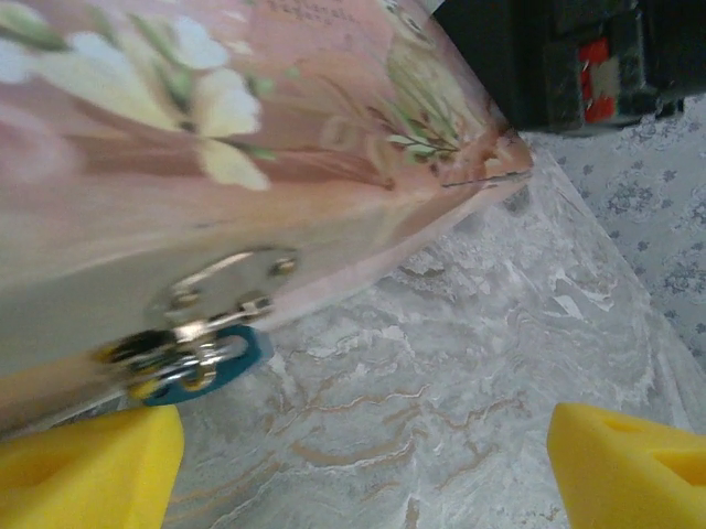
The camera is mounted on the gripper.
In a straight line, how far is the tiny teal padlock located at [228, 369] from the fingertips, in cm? 3.1 cm
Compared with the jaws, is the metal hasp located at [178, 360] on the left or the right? left
